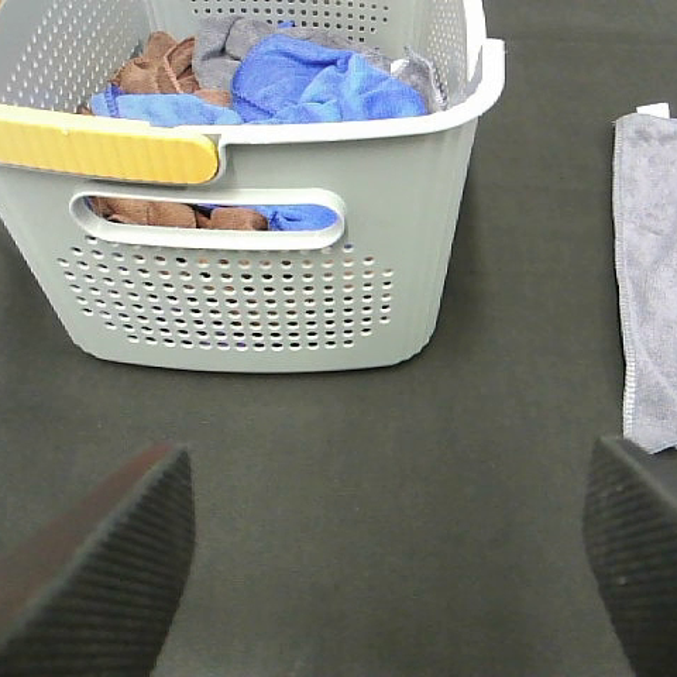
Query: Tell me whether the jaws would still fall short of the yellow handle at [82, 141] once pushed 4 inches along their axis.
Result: Yep
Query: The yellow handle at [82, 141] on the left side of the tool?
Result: Yep
